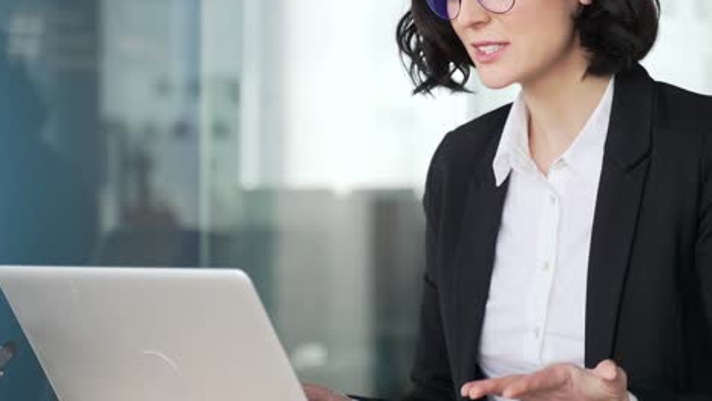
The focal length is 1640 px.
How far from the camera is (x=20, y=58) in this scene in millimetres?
3715

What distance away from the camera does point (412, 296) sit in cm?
366

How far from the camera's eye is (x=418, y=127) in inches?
144

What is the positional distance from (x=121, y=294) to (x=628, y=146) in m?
0.73

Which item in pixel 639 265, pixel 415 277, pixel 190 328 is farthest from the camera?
pixel 415 277

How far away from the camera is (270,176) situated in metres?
3.72

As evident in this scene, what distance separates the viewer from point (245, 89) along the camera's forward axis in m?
3.72

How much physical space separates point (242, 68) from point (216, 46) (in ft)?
0.25

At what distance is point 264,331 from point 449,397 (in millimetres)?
755

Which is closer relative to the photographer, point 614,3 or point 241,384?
point 241,384

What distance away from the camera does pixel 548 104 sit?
2.06 meters

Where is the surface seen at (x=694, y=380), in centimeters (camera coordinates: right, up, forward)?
(41, -22, 197)

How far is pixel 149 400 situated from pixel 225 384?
122mm

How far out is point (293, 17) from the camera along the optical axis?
12.2ft

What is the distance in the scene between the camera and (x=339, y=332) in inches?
146

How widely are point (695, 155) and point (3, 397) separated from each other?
224 cm

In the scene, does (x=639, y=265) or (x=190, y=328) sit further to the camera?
(x=639, y=265)

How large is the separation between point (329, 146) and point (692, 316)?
1833 mm

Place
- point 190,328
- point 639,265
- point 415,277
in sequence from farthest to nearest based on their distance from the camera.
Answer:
point 415,277 → point 639,265 → point 190,328

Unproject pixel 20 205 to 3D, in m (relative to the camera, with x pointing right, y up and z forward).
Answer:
(-0.76, -0.01, 3.73)

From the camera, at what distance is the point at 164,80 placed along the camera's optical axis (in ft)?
12.2

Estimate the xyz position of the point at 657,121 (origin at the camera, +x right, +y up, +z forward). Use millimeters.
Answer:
(367, 96, 1987)

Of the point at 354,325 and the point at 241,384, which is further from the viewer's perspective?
the point at 354,325
